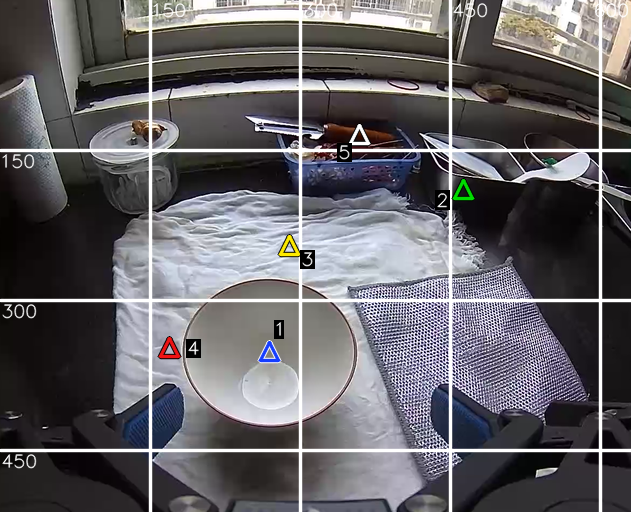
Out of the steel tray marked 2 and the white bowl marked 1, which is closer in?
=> white bowl
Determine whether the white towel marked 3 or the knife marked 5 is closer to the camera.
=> white towel
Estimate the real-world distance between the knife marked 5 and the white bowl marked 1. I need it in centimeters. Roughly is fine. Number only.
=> 31
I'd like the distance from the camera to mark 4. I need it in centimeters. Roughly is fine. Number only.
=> 31
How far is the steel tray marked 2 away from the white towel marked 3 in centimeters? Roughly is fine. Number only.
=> 21
